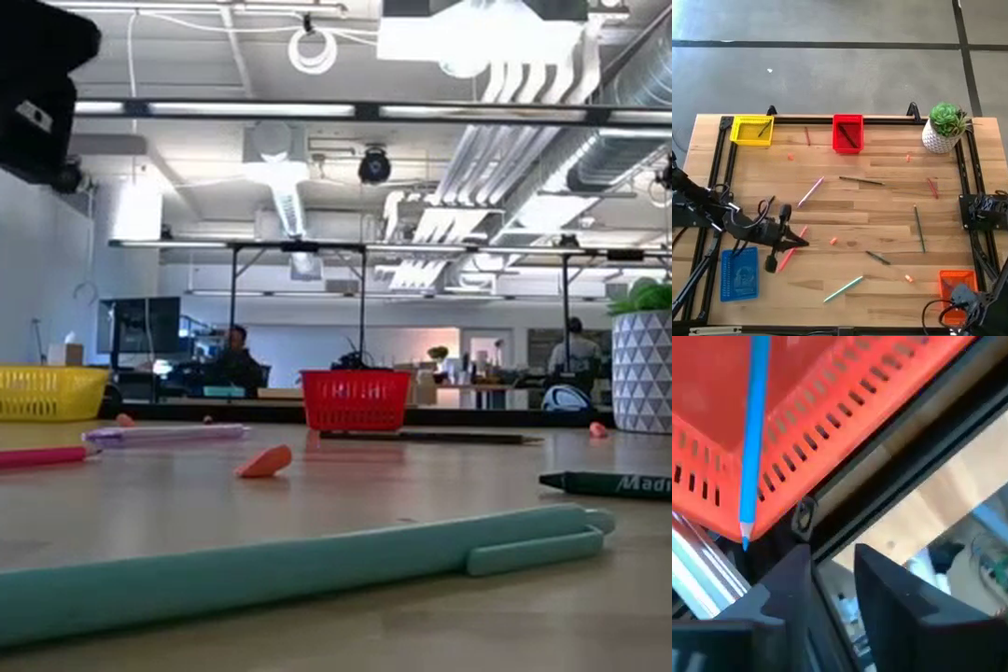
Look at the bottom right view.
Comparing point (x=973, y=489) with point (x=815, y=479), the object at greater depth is point (x=973, y=489).
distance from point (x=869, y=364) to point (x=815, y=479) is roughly 6.0 cm
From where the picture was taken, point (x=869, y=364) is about 14.4 cm away.
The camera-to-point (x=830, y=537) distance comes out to 22.7 cm.
